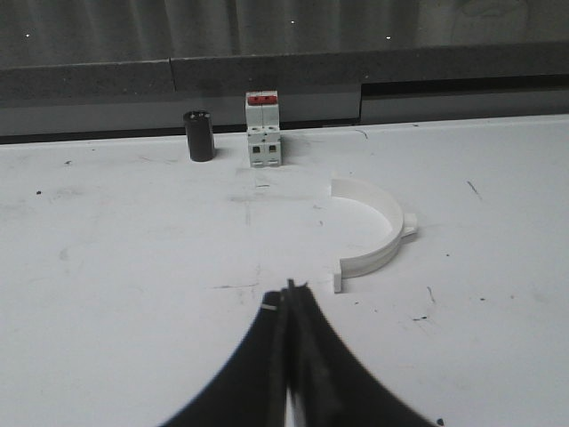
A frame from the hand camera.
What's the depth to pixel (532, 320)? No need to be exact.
It's 30 centimetres away.
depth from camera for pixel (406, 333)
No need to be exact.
It's 29 centimetres away.
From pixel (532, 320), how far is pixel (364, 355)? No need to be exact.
Around 12 centimetres, point to point.
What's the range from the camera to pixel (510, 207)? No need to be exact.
Looks like 41 centimetres.
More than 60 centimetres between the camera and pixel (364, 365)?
no
